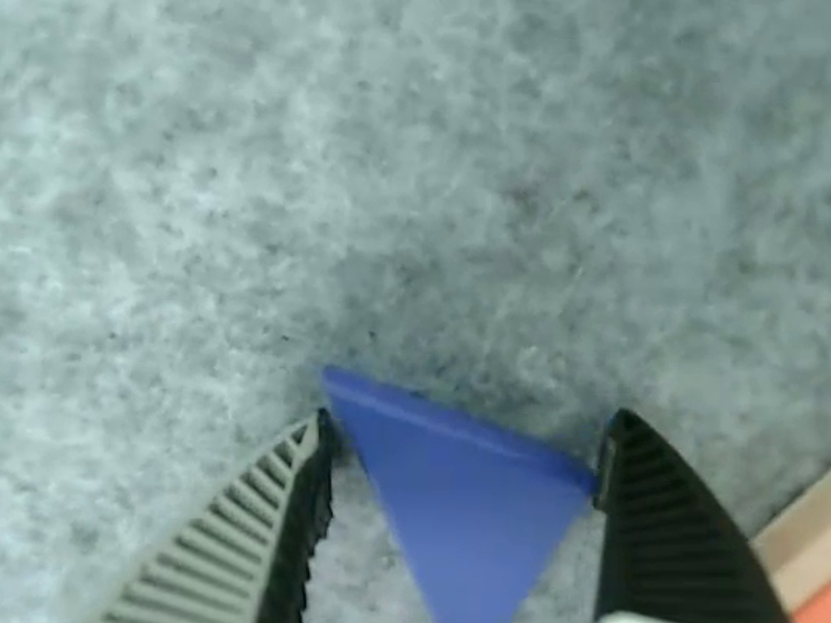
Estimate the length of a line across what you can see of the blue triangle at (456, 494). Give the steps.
Real size ≈ 2.9 cm
Endpoints: (392, 526), (552, 448)
Size in pixels = √((552 - 392)² + (526 - 448)²) = 178 px
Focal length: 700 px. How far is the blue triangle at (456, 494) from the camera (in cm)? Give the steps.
Distance = focal length · real size / size in pixels = 700 · 2.9 / 178 = 11.4 cm
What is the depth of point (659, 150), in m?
0.096
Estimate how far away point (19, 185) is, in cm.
9.5
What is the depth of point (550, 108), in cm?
9.4
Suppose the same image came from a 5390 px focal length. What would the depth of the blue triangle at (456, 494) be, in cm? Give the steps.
Distance = focal length · real size / size in pixels = 5390 · 2.9 / 178 = 87.8 cm
